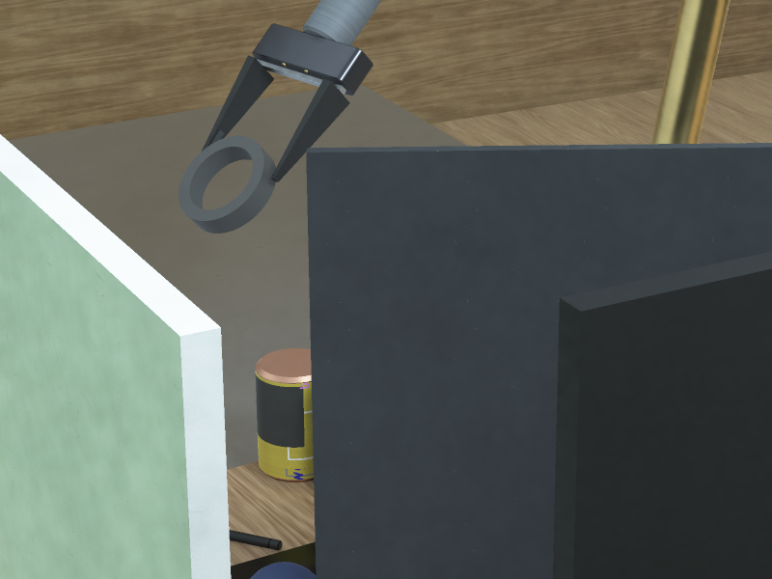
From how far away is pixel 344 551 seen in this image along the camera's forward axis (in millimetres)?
1708

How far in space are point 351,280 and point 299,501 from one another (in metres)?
0.493

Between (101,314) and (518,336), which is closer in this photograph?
(101,314)

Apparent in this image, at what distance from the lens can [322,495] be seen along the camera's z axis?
1.689 m

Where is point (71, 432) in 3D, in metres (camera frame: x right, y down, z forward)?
(-0.167, 0.076, 1.176)

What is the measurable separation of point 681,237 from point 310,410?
0.562 metres

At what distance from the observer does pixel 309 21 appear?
2280 millimetres

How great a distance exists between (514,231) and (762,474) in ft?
1.469

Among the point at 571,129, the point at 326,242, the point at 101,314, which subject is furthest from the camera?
the point at 571,129

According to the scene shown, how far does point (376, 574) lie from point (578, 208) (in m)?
0.336

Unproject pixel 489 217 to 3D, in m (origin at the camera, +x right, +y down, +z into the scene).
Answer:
(0.075, -0.052, 1.603)

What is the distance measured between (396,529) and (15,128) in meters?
3.100

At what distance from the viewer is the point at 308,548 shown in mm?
1967

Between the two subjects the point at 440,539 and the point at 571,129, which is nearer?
the point at 440,539

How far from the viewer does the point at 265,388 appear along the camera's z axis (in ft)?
6.792

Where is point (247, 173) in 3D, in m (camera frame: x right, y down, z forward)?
(-0.182, -0.153, 2.913)

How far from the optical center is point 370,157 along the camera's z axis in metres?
1.585

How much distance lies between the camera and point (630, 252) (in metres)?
1.615

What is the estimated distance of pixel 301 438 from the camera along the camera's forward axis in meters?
2.079

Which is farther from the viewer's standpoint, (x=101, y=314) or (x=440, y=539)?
(x=440, y=539)

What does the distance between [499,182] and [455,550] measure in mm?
302

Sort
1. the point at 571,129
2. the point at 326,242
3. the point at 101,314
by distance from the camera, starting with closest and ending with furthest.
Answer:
the point at 101,314
the point at 326,242
the point at 571,129

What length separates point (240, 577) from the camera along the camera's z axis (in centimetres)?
192.1
